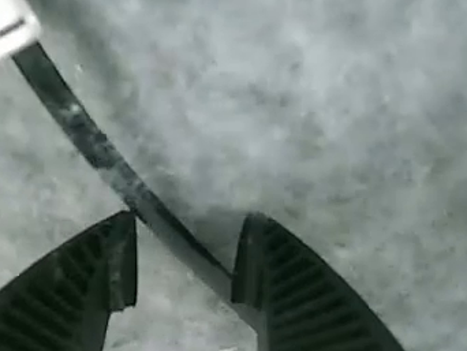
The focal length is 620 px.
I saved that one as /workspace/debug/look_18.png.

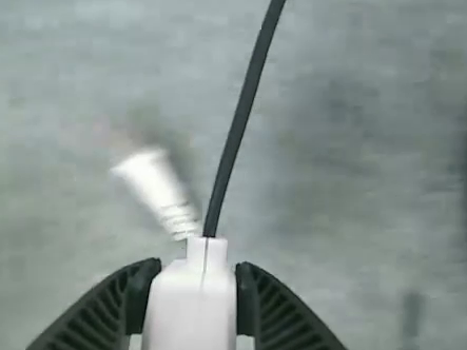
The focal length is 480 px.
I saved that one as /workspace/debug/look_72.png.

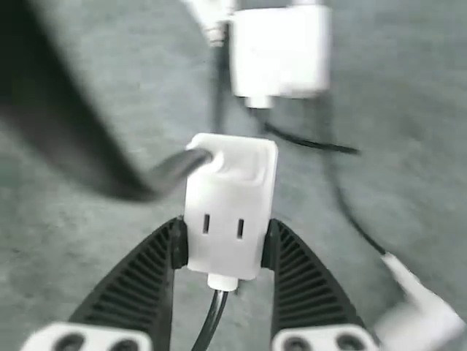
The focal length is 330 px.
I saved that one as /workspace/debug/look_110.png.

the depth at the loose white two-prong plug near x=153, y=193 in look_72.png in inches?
7.9 inches.
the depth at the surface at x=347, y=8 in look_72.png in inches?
7.6 inches.
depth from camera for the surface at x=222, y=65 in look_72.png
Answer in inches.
7.7 inches.
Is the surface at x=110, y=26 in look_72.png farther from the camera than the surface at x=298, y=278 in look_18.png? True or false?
True.
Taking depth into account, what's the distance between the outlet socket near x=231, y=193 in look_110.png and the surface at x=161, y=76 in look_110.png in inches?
5.6 inches.
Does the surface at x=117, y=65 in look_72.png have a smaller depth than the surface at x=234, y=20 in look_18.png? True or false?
False.
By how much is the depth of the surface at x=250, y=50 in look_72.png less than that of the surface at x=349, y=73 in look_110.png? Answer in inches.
1.3 inches.
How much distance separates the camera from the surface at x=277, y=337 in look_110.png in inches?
3.0 inches.
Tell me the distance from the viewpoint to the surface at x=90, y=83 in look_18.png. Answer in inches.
4.6 inches.
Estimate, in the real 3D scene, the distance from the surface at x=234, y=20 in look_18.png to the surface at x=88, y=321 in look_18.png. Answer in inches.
2.3 inches.
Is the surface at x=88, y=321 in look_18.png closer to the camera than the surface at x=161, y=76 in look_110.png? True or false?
True.
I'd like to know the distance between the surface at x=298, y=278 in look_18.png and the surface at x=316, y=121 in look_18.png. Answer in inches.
1.2 inches.
